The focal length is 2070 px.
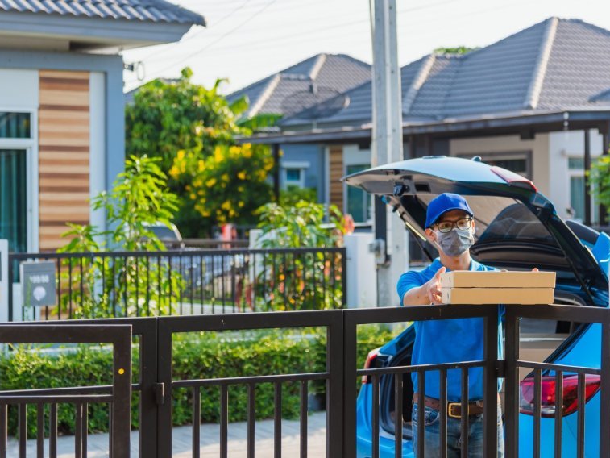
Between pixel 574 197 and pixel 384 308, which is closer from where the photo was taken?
pixel 384 308

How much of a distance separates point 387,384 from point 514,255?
1.00 m

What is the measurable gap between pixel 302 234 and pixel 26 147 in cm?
309

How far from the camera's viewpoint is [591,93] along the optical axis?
164 ft

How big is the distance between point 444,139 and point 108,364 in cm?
2907

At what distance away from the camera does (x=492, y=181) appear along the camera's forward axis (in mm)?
9474

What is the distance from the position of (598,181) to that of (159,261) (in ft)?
52.5

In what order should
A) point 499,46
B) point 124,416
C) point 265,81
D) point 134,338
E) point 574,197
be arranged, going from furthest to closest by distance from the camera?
point 265,81 > point 499,46 > point 574,197 > point 134,338 > point 124,416

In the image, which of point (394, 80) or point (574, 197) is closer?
point (394, 80)

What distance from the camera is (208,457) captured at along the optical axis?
47.7 feet

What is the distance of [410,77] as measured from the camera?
184 feet

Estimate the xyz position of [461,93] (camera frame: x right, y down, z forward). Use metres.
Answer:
(4.00, -3.45, 52.89)

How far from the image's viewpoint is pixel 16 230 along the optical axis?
22082mm

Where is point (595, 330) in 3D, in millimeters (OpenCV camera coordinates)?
(1379, 481, 9832)

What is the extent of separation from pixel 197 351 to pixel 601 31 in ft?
139

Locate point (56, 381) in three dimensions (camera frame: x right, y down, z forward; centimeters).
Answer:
(-195, 120, 1620)

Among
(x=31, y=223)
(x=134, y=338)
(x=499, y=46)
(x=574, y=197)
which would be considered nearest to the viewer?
(x=134, y=338)

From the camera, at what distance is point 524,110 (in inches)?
1846

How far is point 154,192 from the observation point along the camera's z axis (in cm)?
1987

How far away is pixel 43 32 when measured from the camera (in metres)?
20.4

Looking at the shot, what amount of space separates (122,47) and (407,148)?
21752 millimetres

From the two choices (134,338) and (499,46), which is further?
(499,46)

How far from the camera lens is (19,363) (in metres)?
16.1
